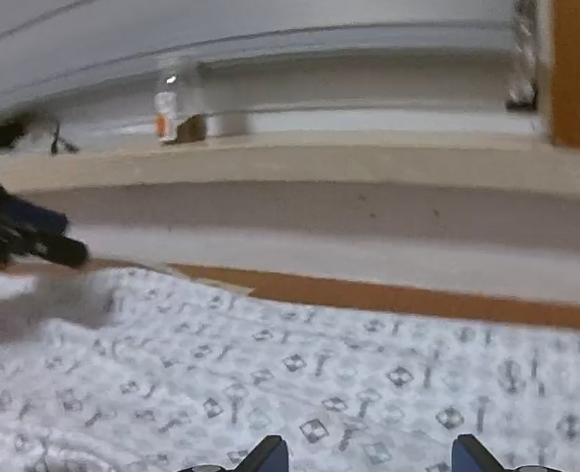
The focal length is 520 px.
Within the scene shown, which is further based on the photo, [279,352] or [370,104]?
[370,104]

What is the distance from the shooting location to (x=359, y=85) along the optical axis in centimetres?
43.6

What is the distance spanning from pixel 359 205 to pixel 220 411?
0.210 m

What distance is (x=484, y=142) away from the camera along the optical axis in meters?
0.324

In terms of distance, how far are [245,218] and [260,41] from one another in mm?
165

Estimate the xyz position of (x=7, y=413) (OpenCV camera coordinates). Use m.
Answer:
(-0.139, 0.078, 0.219)

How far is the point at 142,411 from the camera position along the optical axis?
0.736 feet

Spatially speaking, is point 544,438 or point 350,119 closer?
point 544,438

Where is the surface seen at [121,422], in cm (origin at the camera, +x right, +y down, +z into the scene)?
(-7.6, 7.9, 21.6)

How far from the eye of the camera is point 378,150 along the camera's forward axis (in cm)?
33.2

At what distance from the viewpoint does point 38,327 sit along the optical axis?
328 mm

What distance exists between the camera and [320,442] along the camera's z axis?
19.5 centimetres

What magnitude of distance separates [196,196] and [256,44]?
14.9 cm

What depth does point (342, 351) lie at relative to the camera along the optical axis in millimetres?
261

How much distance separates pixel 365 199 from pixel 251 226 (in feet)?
0.331

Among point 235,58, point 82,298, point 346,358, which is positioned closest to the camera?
point 346,358

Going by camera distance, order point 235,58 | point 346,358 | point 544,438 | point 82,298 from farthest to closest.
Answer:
point 235,58, point 82,298, point 346,358, point 544,438

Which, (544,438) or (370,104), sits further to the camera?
(370,104)

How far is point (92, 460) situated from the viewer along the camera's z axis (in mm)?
182

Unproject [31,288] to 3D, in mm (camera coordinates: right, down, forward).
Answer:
(-219, 35, 408)

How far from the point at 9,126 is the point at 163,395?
1.789 feet

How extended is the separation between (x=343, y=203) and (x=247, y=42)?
7.46 inches

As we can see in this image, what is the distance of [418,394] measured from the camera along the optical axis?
220 millimetres
